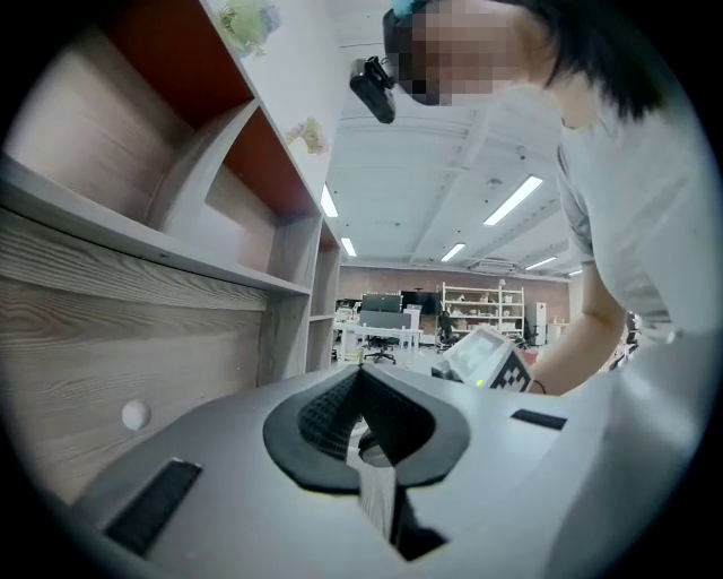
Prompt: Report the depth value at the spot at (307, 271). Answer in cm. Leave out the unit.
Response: 40.5

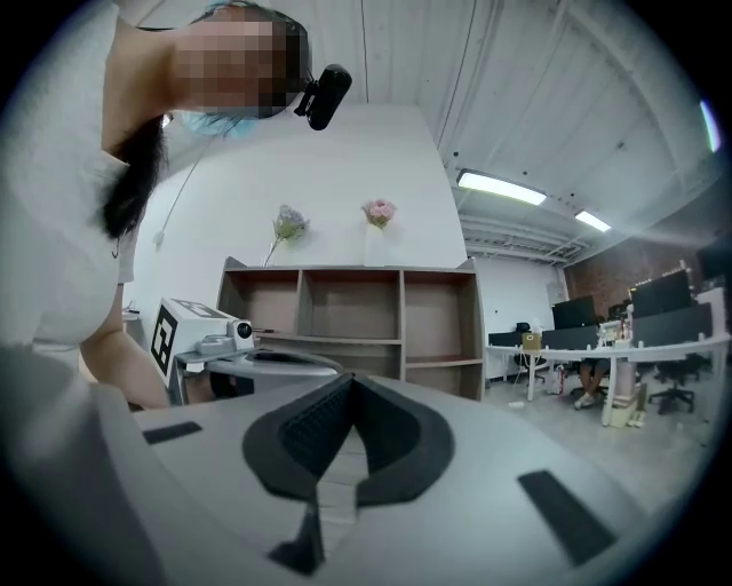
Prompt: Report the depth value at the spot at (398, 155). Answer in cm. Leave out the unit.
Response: 82.5

